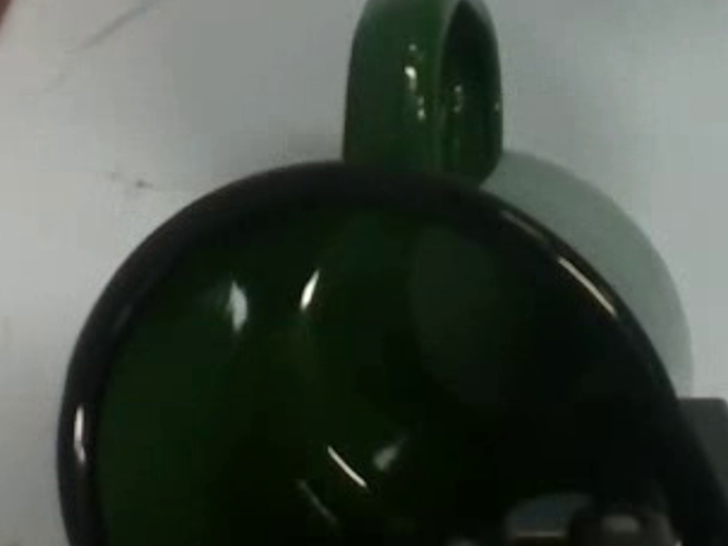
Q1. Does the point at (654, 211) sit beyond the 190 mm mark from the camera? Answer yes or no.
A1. yes

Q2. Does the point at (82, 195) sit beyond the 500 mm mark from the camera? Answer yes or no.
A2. no

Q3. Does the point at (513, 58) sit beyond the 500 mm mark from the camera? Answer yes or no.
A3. no

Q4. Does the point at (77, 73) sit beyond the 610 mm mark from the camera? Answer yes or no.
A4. no

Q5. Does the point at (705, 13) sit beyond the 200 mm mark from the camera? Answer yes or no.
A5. yes

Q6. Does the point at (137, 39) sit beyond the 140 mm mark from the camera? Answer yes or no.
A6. yes

